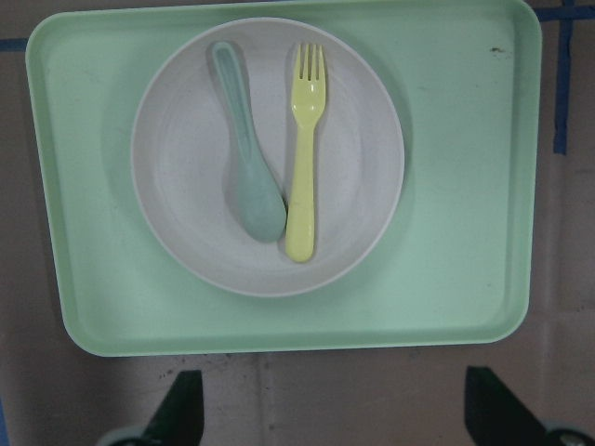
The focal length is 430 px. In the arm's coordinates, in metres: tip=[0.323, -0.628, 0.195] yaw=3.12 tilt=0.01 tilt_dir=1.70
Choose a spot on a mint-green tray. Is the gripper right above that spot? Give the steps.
Mint-green tray: pixel (442, 279)
Spot straight below the gripper: (315, 270)
Error right in the image ~ 0.103 m
Error up in the image ~ -0.012 m
Image right, in the arm's axes = (cos(yaw), sin(yaw)) = (cos(3.12), sin(3.12)) = (-1.000, 0.022)
Image up, in the arm's axes = (-sin(yaw), cos(yaw)) = (-0.022, -1.000)
Move = error right * image right + error up * image up = 0.103 * (-1.000, 0.022) + (-0.012) * (-0.022, -1.000) = (-0.103, 0.014) m
Goal = tip + move = (0.323, -0.628) + (-0.103, 0.014) = (0.220, -0.614) m
Distance to move = sqrt((-0.103)**2 + 0.014**2) = 0.104 m
Lined up (within 0.02 m)? 0.104 >= 0.02, so no
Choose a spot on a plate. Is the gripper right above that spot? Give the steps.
Plate: pixel (184, 158)
Spot straight below the gripper: (315, 270)
Error right in the image ~ -0.099 m
Error up in the image ~ 0.092 m
Image right, in the arm's axes = (cos(yaw), sin(yaw)) = (cos(3.12), sin(3.12)) = (-1.000, 0.022)
Image up, in the arm's axes = (-sin(yaw), cos(yaw)) = (-0.022, -1.000)
Move = error right * image right + error up * image up = -0.099 * (-1.000, 0.022) + 0.092 * (-0.022, -1.000) = (0.097, -0.094) m
Goal = tip + move = (0.323, -0.628) + (0.097, -0.094) = (0.420, -0.722) m
Distance to move = sqrt(0.097**2 + (-0.094)**2) = 0.135 m
Lined up (within 0.02 m)? 0.135 >= 0.02, so no
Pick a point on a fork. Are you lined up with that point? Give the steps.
Fork: pixel (309, 87)
Spot straight below the gripper: (315, 270)
Error right in the image ~ -0.002 m
Error up in the image ~ 0.139 m
Image right, in the arm's axes = (cos(yaw), sin(yaw)) = (cos(3.12), sin(3.12)) = (-1.000, 0.022)
Image up, in the arm's axes = (-sin(yaw), cos(yaw)) = (-0.022, -1.000)
Move = error right * image right + error up * image up = -0.002 * (-1.000, 0.022) + 0.139 * (-0.022, -1.000) = (-0.001, -0.139) m
Goal = tip + move = (0.323, -0.628) + (-0.001, -0.139) = (0.322, -0.767) m
Distance to move = sqrt((-0.001)**2 + (-0.139)**2) = 0.139 m
Lined up (within 0.02 m)? 0.139 >= 0.02, so no
